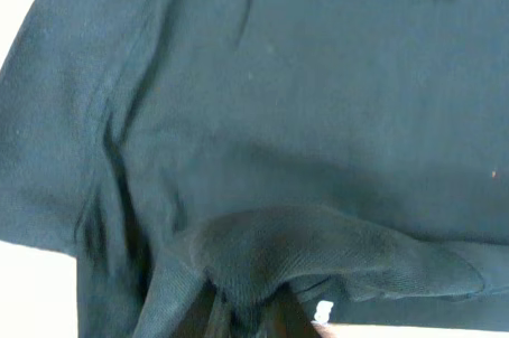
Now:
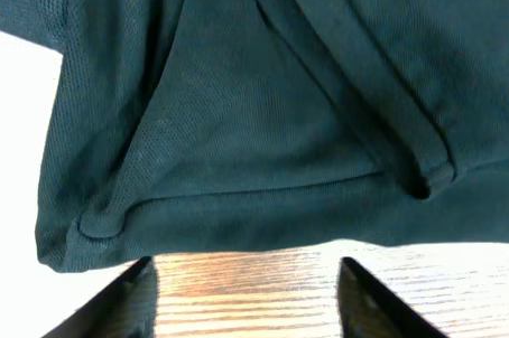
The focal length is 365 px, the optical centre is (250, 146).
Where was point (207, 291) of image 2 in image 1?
out of view
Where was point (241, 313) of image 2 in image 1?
out of view
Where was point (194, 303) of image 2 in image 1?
out of view
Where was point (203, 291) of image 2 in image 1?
out of view
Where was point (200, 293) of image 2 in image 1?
out of view
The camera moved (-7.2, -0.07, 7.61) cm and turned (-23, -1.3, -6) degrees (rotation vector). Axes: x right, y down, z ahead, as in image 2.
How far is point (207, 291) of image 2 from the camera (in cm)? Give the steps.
In image 1: out of view, so can't triangulate
Depth ≈ 16.2 cm
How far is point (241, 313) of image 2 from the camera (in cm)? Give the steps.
In image 1: out of view, so can't triangulate
Depth ≈ 17.1 cm
